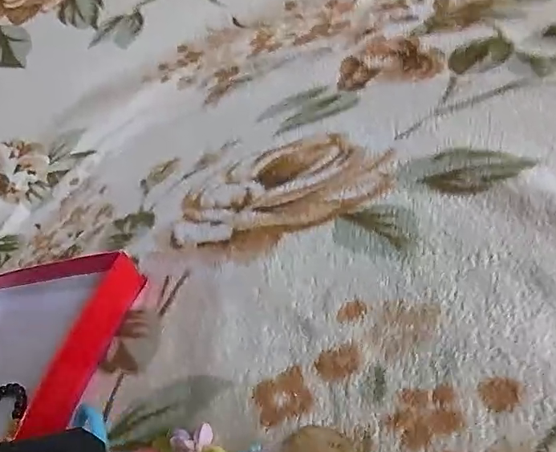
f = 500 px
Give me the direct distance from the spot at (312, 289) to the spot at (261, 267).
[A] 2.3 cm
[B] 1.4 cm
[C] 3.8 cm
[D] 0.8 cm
[C]
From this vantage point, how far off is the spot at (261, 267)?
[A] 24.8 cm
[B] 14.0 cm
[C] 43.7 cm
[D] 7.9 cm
[A]
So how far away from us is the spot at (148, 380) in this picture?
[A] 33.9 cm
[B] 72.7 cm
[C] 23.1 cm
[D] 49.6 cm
[C]
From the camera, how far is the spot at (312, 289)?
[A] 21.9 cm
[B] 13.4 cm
[A]
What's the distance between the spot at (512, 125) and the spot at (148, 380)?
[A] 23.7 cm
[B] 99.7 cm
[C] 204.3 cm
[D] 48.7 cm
[A]
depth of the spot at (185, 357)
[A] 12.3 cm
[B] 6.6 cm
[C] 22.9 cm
[C]
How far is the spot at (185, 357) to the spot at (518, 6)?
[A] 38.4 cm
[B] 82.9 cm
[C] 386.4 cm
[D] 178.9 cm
[A]
